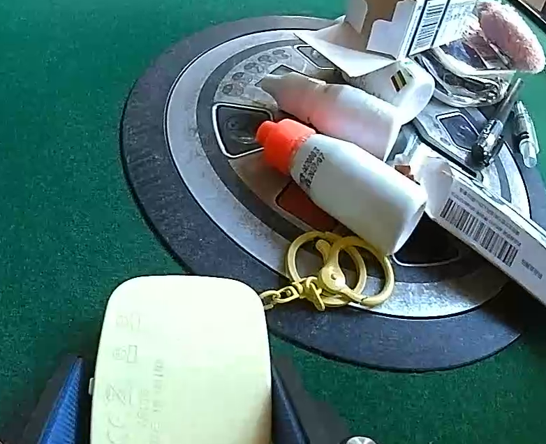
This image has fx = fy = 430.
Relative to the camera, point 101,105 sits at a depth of 19 centimeters.
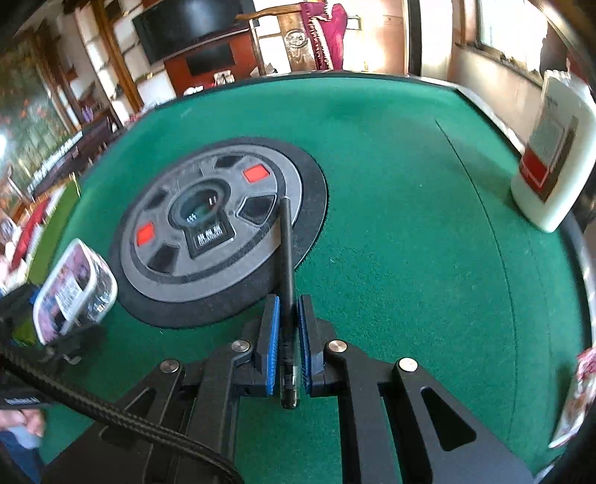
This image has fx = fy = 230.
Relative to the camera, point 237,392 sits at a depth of 6 centimeters.
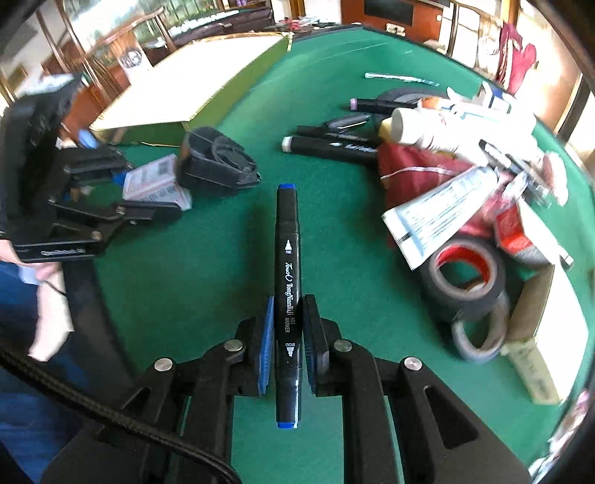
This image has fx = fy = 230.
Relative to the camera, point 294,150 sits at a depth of 19 centimeters.
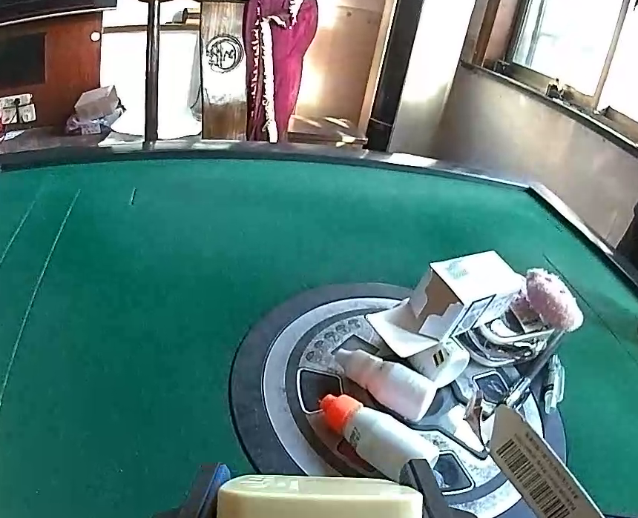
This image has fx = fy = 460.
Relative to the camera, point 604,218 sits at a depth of 130 centimeters.
